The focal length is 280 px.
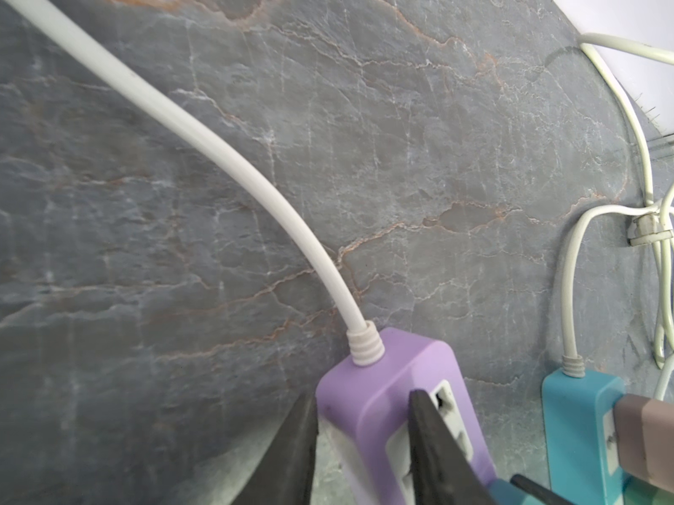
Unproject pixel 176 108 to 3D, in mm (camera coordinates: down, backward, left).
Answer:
(-40, -87, 47)

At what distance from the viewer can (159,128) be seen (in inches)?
3.79

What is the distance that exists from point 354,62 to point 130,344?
0.451 ft

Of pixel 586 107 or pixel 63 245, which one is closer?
pixel 63 245

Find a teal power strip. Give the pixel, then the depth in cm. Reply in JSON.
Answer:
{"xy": [572, 432], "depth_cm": 17.2}

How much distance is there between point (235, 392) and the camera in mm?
101

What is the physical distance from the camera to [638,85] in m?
0.341

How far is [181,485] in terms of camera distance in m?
0.093

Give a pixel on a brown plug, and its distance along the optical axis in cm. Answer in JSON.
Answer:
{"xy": [673, 441], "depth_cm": 14.7}

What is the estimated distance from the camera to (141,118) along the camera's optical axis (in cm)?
9.4

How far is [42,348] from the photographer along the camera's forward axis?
0.081m

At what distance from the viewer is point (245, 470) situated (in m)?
0.101

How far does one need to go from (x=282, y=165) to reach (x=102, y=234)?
0.060 metres

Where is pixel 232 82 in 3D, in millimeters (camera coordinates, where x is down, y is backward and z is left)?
(-59, -108, 38)

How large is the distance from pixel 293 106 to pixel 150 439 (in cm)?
11.9

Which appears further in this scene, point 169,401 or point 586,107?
point 586,107

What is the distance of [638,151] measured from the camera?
324mm

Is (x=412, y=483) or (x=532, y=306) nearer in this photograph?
(x=412, y=483)

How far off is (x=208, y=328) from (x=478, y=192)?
0.161m
